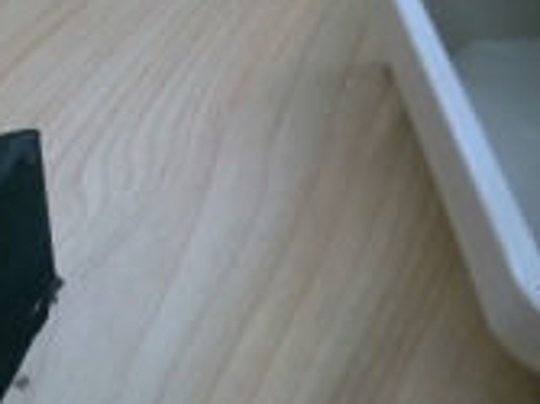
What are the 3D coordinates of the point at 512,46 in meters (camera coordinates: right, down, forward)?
(0.084, -0.054, 0.245)

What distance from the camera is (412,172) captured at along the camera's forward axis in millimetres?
221

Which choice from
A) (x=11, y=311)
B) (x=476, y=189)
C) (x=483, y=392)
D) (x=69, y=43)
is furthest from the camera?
(x=69, y=43)

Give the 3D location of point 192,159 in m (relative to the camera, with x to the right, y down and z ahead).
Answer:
(-0.024, -0.013, 0.219)

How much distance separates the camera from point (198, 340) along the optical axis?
18.3cm

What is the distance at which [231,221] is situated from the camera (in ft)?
0.68

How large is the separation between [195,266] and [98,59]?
9.1 centimetres

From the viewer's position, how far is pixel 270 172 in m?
0.22

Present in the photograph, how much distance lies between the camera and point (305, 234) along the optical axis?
205mm

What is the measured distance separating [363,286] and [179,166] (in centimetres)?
6.8

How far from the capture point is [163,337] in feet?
0.60

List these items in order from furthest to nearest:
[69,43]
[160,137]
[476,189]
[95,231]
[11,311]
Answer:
[69,43], [160,137], [95,231], [476,189], [11,311]

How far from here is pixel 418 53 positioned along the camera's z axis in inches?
6.80

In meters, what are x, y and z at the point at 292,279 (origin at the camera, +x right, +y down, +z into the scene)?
(0.006, 0.021, 0.196)

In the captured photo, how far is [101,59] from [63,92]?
0.02m

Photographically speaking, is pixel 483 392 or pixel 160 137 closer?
pixel 483 392

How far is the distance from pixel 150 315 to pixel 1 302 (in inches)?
4.02

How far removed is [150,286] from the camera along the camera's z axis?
19.2 centimetres

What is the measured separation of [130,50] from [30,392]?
126mm

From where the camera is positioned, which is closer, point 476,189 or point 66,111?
point 476,189

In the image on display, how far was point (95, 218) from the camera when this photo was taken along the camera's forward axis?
8.06 inches

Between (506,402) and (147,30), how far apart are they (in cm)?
17.1

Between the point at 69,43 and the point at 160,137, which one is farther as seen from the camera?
the point at 69,43
